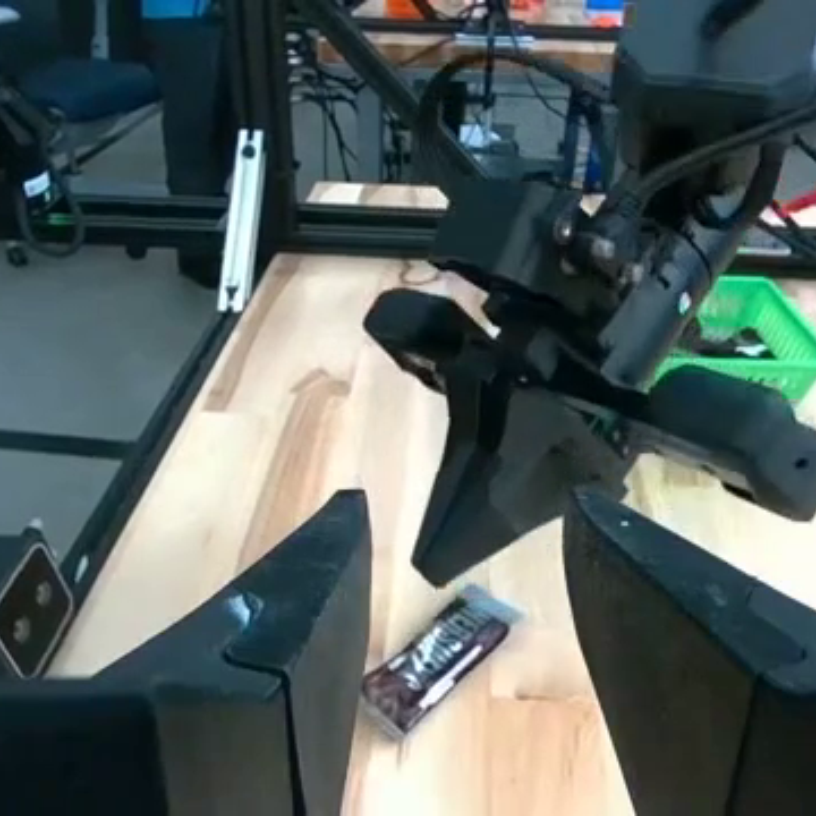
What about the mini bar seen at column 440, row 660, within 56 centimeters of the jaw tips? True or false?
True
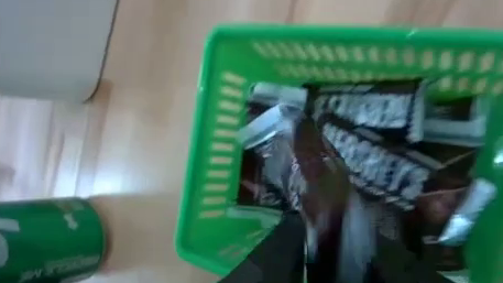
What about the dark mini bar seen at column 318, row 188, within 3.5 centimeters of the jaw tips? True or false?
True
